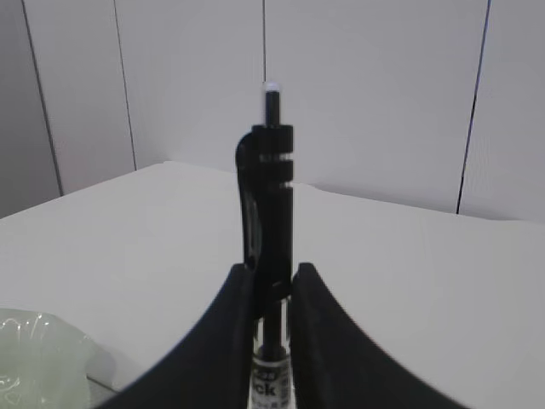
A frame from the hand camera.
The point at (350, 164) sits 82.5 centimetres from the camera.
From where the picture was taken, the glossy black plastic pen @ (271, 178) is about 10.7 centimetres away.
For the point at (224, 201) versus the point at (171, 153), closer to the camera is the point at (224, 201).
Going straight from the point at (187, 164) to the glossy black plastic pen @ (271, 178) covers 95.5 centimetres.
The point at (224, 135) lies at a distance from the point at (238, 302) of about 87.5 centimetres.
